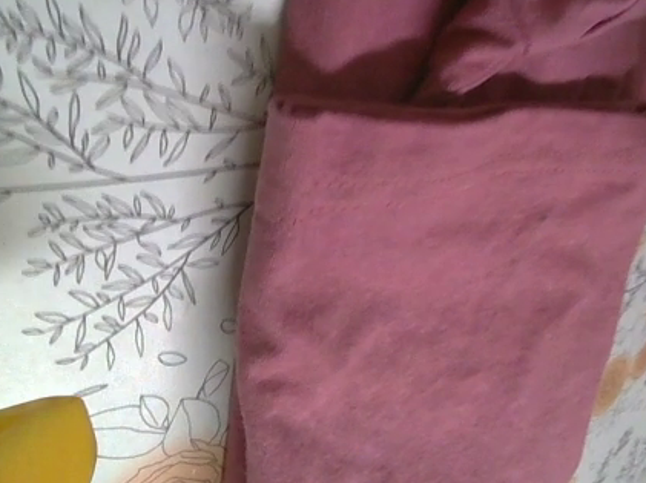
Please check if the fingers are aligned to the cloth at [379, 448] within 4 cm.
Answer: No.
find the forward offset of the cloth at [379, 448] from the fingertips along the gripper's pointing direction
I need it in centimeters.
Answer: 5.4 cm.
